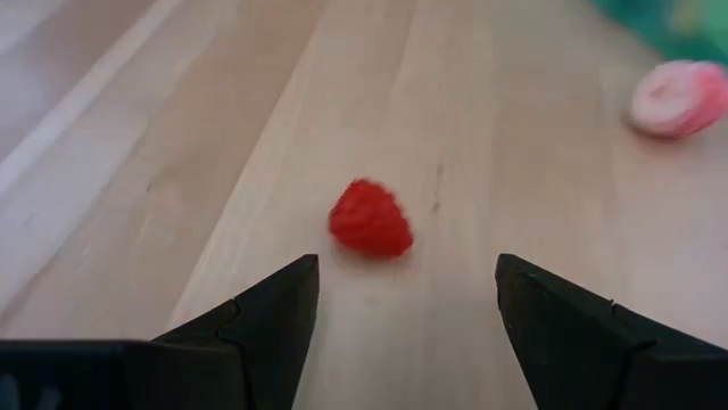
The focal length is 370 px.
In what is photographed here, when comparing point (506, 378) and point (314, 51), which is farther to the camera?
point (314, 51)

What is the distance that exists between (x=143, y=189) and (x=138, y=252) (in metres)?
0.027

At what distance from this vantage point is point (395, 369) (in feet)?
0.352

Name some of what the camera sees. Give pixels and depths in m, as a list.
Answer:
- red berry [370,216]: 0.116 m

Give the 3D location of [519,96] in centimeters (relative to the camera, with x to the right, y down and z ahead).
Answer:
(7.1, -5.2, 17.0)

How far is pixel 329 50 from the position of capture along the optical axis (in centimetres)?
18.7

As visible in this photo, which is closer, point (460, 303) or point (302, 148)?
point (460, 303)

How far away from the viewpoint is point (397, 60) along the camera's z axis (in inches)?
7.22

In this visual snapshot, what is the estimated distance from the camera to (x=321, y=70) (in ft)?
0.587

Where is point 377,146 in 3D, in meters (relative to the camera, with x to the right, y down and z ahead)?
(0.004, -0.026, 0.153)

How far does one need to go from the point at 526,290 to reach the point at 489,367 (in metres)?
0.036

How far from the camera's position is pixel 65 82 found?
0.167 m

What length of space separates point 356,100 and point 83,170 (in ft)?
0.373

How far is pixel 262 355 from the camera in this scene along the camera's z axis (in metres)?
0.064

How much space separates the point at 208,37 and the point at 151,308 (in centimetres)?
14.2

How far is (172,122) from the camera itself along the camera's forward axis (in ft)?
0.513

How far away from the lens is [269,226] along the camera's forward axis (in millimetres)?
131

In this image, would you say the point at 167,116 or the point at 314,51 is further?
the point at 314,51
